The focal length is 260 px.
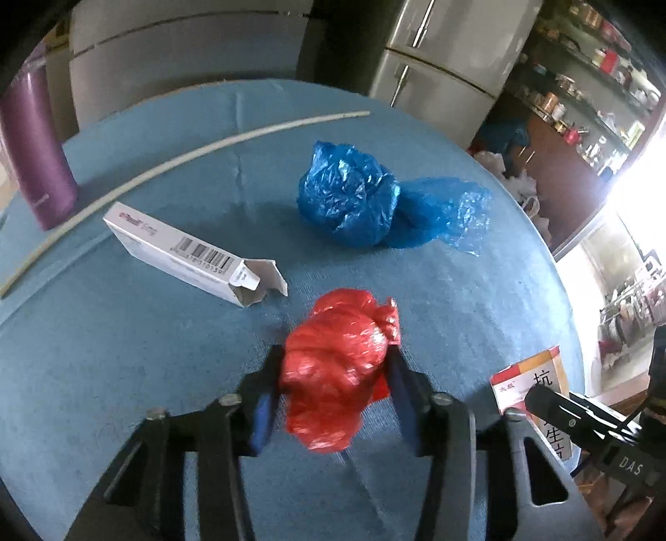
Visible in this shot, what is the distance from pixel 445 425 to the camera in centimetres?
6.4

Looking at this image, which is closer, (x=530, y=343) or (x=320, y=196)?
(x=320, y=196)

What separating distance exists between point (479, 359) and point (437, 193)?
12.4 cm

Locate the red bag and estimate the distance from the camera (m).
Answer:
[339, 366], 0.091 m

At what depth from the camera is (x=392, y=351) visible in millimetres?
105

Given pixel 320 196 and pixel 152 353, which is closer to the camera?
pixel 152 353

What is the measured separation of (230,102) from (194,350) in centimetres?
35.9

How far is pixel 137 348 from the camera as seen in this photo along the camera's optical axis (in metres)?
0.111

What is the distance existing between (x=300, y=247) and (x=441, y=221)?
0.100 m

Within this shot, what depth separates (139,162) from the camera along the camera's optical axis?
185 mm

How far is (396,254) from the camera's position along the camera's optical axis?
7.58 inches

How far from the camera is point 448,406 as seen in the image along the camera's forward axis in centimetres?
7.0

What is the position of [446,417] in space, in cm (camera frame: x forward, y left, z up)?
(6.7, -3.6, -4.2)

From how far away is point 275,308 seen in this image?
5.75 inches

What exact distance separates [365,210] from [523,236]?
0.951ft

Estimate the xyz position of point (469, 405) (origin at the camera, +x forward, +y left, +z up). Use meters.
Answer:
(0.139, -0.092, -0.081)

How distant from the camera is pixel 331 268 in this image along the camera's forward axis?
0.559 feet

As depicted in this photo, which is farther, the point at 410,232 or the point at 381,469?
the point at 410,232
